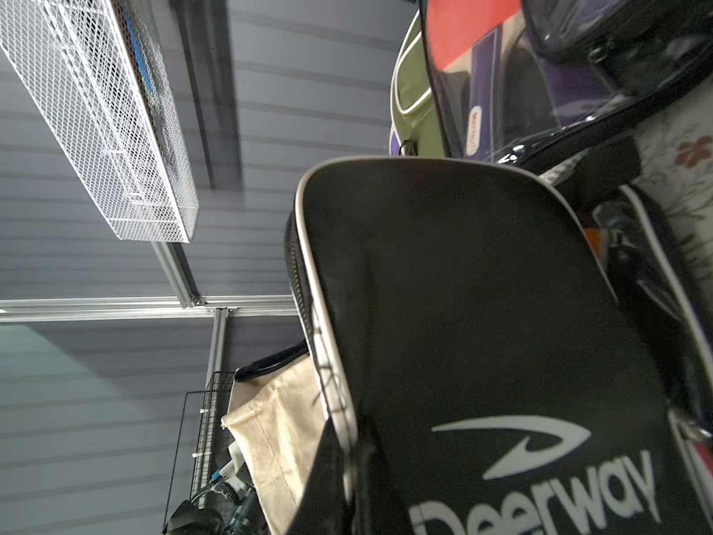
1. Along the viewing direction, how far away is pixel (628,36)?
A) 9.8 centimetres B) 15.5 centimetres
B)
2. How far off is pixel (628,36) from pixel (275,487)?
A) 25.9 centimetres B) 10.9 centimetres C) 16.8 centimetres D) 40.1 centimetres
D)
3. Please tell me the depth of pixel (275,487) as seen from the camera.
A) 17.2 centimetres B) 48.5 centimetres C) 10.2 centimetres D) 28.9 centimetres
D)
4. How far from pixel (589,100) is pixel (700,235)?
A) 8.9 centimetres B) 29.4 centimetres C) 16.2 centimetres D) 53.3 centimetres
A)
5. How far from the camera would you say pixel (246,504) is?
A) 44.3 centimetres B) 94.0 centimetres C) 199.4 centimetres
A)
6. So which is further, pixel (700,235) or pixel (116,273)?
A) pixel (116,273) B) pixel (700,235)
A)
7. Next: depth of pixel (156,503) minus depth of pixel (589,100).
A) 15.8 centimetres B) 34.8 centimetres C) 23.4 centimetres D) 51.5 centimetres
D)
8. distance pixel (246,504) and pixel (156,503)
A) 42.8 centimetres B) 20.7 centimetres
A)
